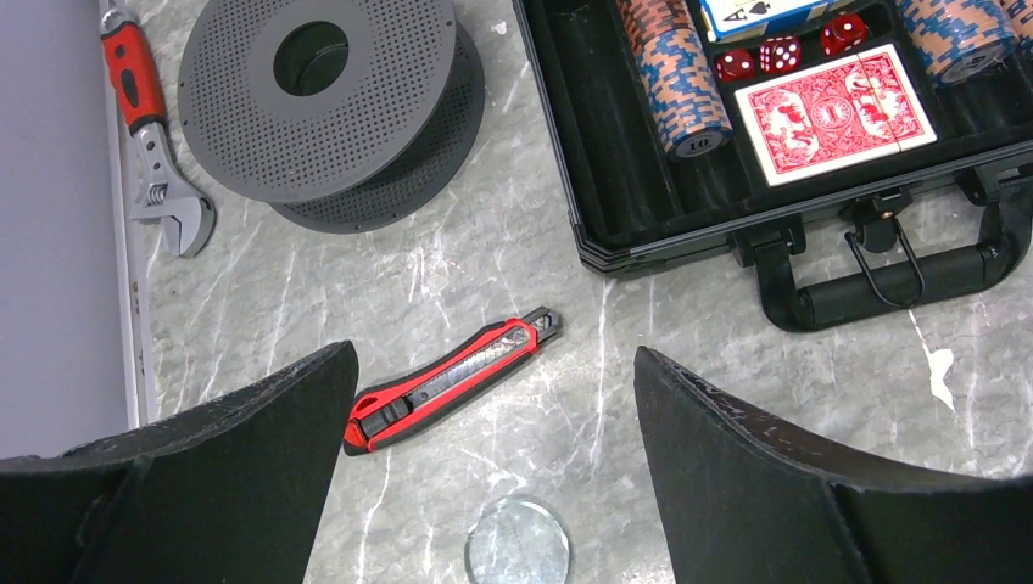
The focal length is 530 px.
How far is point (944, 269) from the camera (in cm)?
27.7
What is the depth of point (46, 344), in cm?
38.9
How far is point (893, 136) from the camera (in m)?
0.29
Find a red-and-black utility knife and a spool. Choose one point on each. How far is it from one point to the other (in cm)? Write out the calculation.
Red-and-black utility knife: pixel (396, 408), depth ≈ 33.0 cm
Spool: pixel (331, 85), depth ≈ 32.8 cm
Gap in the image plane ≈ 20.7 cm
Depth gap = 33.0 - 32.8 = 0.2 cm
Distance = √(gap in the image plane² + depth gap²) = √(20.7² + 0.2²) = 20.7 cm
